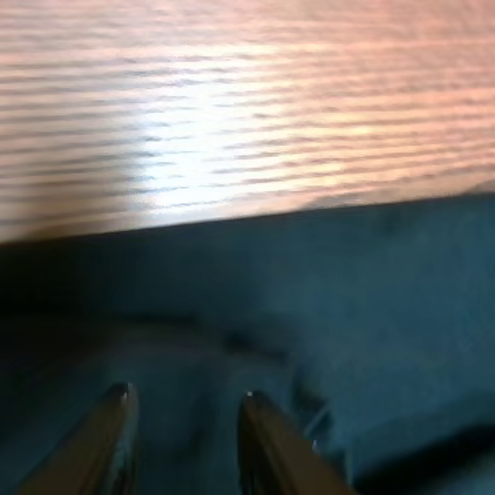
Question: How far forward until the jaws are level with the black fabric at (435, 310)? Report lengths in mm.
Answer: 73 millimeters

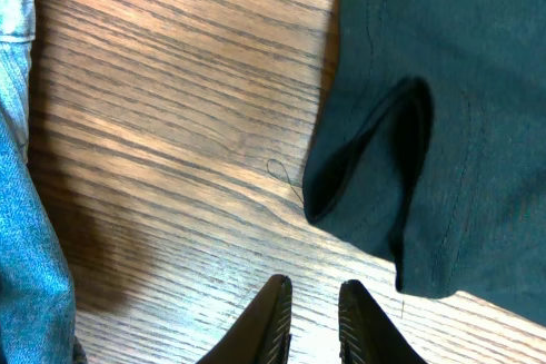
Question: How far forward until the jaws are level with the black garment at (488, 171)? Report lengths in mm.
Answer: 62 millimeters

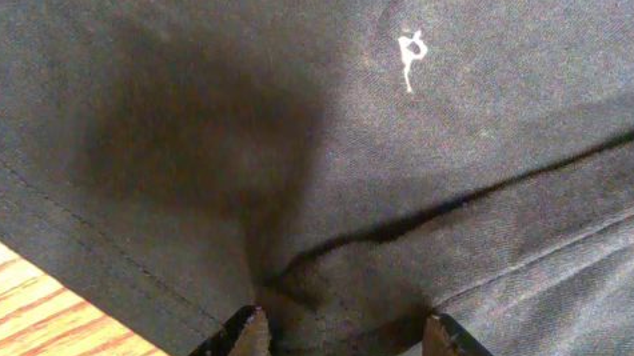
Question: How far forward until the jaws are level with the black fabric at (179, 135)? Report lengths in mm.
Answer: 34 millimeters

